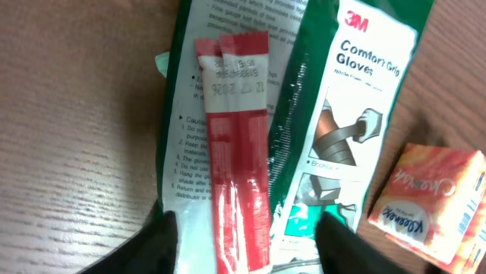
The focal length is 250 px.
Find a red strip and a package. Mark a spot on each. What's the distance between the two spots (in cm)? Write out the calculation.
Red strip: at (247, 44), depth ≈ 10.7 cm
Package: at (231, 57), depth ≈ 10.5 cm
Offset across the image ≈ 0.9 cm
Depth offset = 10.7 − 10.5 = 0.2 cm
Distance = √(offset across the image² + depth offset²) = √(0.9² + 0.2²) = 0.9 cm
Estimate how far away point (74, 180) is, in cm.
12.5
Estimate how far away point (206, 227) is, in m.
0.12
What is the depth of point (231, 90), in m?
0.11
